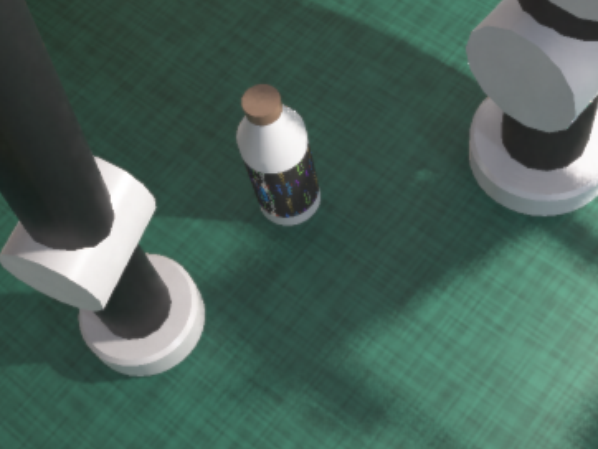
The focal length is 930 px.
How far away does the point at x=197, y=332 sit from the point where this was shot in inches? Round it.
31 inches
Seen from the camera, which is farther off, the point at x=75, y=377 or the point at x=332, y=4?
the point at x=332, y=4
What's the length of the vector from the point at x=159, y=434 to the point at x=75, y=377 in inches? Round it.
4 inches
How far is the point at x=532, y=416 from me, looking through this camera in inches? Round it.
29 inches
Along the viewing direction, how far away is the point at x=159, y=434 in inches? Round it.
30 inches
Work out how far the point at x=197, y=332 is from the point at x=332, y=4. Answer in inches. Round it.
15 inches
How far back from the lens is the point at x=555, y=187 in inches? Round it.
31 inches
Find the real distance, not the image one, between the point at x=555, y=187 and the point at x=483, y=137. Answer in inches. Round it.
3 inches
